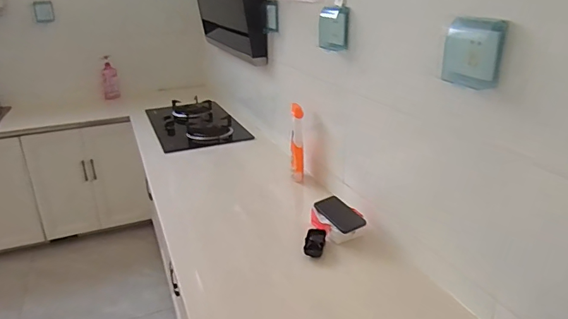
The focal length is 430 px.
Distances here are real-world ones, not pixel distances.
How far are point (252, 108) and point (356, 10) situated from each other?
3.147ft

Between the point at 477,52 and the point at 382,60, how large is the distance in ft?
1.049

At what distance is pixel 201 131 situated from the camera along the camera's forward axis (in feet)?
5.900

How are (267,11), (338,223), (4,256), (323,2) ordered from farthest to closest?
(4,256) → (267,11) → (323,2) → (338,223)

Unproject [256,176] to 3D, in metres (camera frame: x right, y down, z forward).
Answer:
(-0.113, 0.070, 1.784)

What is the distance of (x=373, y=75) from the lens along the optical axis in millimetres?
1091

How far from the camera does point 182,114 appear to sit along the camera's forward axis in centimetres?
206.6

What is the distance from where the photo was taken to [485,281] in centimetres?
85.2

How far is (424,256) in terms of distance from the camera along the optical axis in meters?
0.985

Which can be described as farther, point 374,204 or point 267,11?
point 267,11

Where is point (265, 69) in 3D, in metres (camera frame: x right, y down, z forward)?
(-0.074, -0.359, 1.719)

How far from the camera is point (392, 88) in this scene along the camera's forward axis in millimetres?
1034

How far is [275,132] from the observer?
1.787 m

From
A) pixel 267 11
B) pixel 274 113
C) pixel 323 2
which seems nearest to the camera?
pixel 323 2

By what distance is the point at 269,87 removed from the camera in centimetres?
174.6

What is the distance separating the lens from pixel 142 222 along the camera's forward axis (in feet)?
7.096

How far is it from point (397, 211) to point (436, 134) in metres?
0.221

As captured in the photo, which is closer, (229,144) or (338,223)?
(338,223)

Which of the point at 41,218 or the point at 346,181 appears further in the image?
the point at 41,218

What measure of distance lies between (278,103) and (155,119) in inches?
25.46

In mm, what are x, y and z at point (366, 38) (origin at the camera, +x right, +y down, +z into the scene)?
(207, -307, 1090)

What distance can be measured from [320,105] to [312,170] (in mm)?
239

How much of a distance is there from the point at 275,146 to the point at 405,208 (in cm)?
86.5
